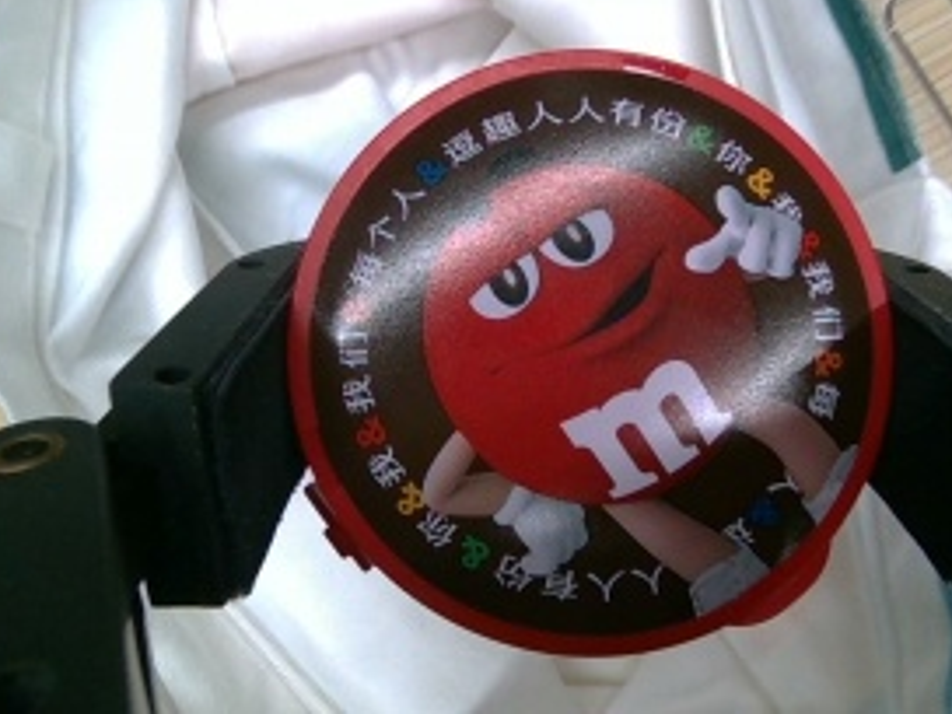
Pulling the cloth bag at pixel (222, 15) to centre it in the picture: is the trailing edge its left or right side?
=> left
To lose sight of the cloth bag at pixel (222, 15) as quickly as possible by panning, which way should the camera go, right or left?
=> right
